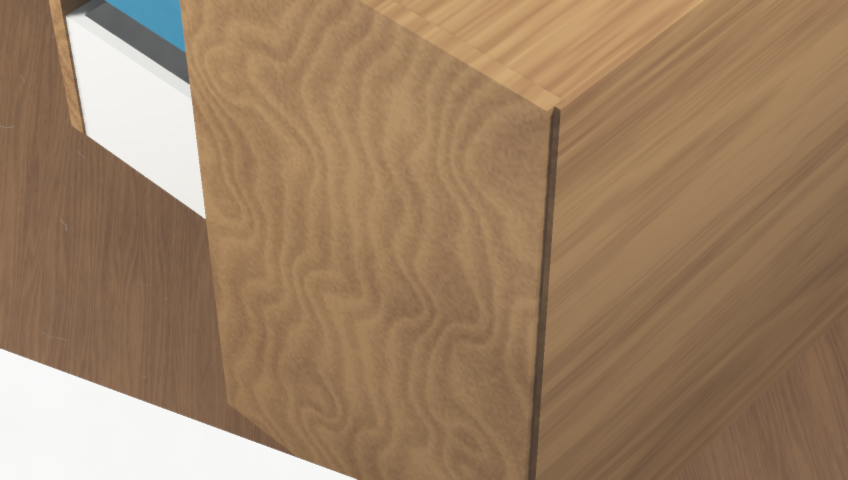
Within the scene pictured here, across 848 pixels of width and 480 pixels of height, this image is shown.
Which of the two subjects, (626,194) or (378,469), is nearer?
(626,194)

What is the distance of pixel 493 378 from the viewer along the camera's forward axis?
97.9cm

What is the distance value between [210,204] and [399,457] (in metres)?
0.185

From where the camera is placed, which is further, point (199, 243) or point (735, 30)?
point (199, 243)

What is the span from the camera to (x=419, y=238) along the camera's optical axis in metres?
0.955

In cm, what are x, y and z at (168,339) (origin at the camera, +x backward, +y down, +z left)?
(-127.4, 6.8, 17.4)

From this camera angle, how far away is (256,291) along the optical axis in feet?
3.664

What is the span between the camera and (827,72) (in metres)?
1.042

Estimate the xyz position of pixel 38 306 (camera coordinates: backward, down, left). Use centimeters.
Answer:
(-129.5, 4.6, 26.6)

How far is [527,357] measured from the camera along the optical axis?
94.5 cm

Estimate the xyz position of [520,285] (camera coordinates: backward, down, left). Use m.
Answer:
(-0.913, 0.022, -0.047)

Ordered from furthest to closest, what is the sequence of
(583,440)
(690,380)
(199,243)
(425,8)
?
(199,243) > (690,380) > (583,440) > (425,8)

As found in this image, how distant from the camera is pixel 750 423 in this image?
4.011ft

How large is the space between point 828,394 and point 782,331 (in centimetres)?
6.5

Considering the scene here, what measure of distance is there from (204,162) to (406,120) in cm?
20.6

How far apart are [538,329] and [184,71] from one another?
405 mm

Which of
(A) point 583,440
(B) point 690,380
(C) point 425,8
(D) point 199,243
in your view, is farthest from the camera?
(D) point 199,243

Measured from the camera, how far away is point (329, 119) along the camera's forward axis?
3.129 ft

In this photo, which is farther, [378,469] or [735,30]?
[378,469]

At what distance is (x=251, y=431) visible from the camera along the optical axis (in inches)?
47.97

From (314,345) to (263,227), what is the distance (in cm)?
8.2

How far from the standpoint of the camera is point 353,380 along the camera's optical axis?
1091mm

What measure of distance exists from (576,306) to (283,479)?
0.171 meters
